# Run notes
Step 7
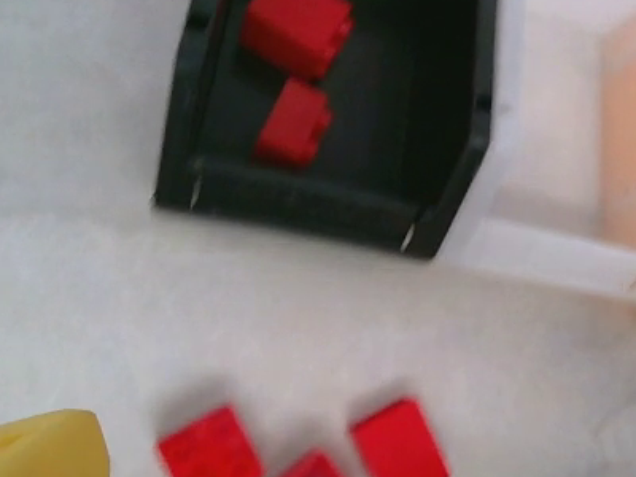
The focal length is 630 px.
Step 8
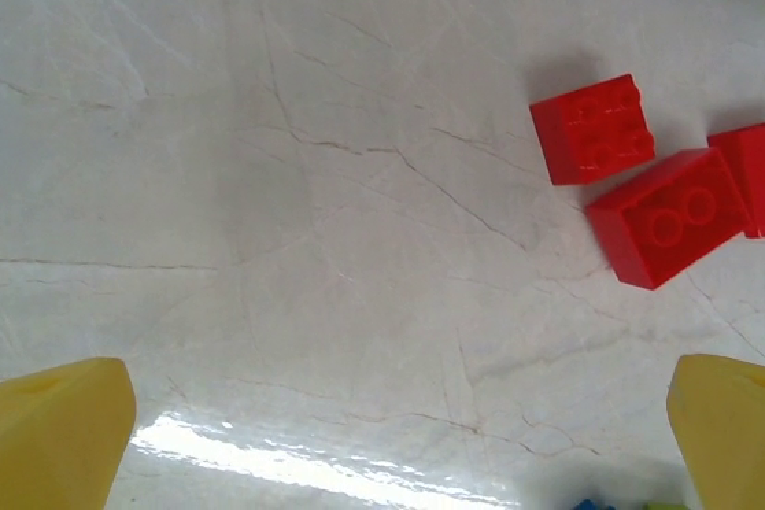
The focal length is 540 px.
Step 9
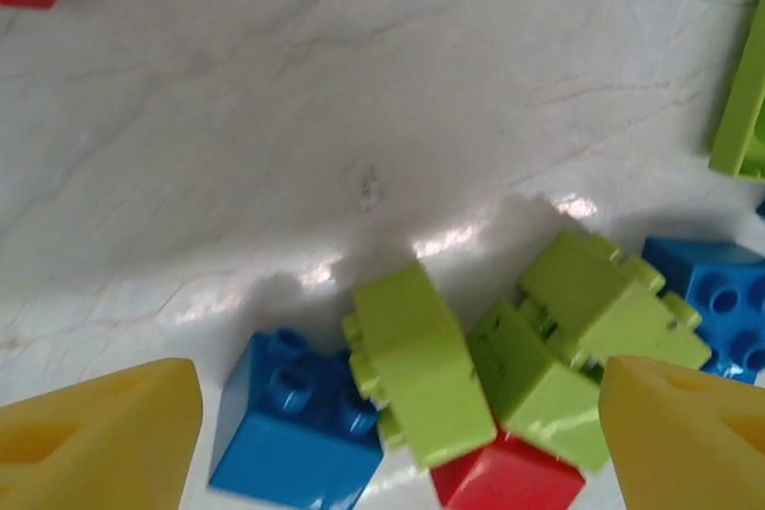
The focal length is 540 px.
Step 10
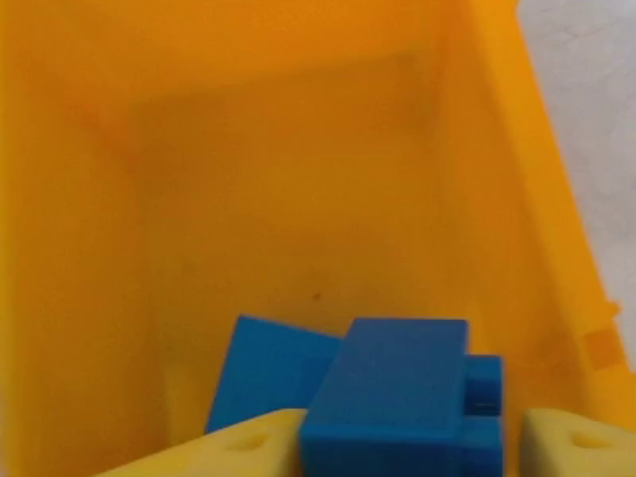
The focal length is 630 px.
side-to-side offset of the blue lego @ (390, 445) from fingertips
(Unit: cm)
left 0.3 cm
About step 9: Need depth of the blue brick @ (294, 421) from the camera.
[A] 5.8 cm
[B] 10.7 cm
B
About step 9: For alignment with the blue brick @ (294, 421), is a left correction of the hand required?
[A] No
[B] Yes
B
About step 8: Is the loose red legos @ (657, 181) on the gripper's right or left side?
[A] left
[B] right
B
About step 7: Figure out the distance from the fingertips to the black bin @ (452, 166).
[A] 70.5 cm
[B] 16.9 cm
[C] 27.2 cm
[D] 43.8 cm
B
